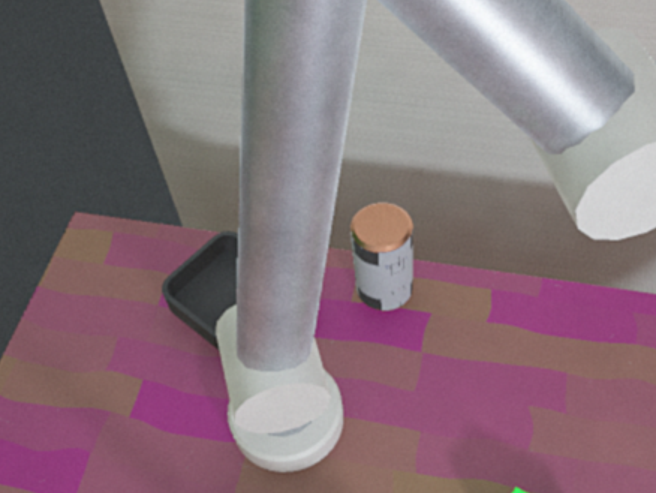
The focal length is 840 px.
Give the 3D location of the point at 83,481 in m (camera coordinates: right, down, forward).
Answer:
(-0.257, 0.247, 0.881)

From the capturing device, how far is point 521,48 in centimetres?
46.3

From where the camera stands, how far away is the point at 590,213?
0.52 metres

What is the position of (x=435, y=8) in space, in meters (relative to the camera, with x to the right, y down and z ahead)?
(0.056, -0.124, 0.447)

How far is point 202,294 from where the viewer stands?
1.01 meters

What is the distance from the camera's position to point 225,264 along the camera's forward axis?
103.1 cm

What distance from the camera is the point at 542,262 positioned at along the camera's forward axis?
4.422ft

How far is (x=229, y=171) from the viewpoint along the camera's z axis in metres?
1.35

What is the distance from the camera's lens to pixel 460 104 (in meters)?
1.12

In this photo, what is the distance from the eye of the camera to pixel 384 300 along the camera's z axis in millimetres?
953

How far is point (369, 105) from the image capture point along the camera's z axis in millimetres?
1160
